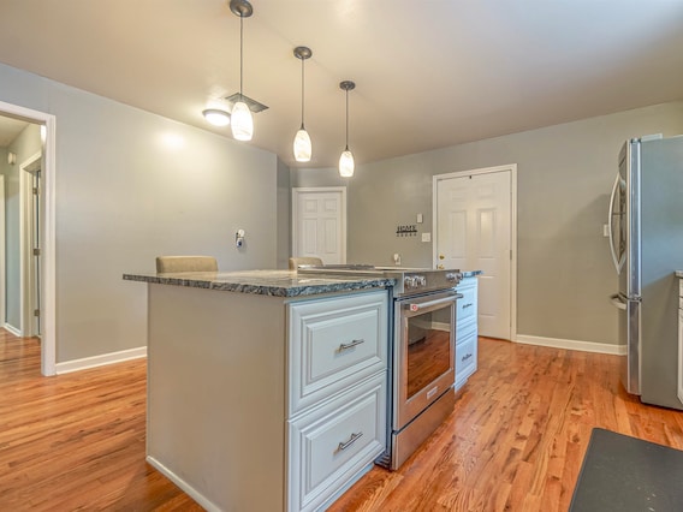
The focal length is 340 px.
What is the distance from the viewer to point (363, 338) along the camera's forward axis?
1.36 m

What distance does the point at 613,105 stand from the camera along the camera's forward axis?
2.99 meters

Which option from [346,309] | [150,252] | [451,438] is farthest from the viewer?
[150,252]

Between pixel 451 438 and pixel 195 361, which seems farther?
pixel 451 438

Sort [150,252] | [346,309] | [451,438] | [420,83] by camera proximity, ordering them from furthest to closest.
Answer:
[150,252] → [420,83] → [451,438] → [346,309]

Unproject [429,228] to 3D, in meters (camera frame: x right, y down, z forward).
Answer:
(1.21, -0.37, 4.51)

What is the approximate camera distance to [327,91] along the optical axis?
2882 millimetres

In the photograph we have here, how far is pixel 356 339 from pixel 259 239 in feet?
11.2

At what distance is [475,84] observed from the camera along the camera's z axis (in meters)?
2.69

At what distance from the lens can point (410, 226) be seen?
4.70m

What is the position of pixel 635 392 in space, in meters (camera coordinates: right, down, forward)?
(1.96, 0.91, 2.15)

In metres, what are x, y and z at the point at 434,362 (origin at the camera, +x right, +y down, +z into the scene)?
(0.51, 0.58, 1.82)

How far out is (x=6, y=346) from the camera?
3.66 m

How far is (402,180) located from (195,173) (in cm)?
268

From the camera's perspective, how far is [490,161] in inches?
156

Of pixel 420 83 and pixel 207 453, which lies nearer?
pixel 207 453

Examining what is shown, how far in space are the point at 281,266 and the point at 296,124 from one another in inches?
88.0

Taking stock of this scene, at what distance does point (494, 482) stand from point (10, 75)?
409 cm

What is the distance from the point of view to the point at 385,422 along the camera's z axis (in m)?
1.50

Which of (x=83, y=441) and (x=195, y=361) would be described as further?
(x=83, y=441)

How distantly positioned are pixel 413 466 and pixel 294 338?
0.97 meters

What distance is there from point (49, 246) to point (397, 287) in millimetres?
2886

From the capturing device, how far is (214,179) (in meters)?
3.95
